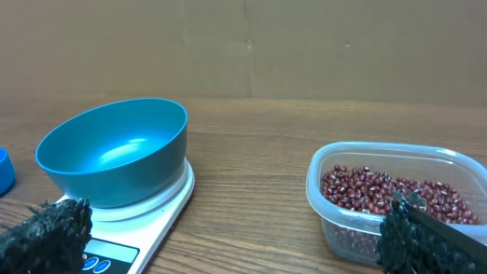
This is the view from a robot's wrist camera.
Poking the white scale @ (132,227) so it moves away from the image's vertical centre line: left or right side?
right
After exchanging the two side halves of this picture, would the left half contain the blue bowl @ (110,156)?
no
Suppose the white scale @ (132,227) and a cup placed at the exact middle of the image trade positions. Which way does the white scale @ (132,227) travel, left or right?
right
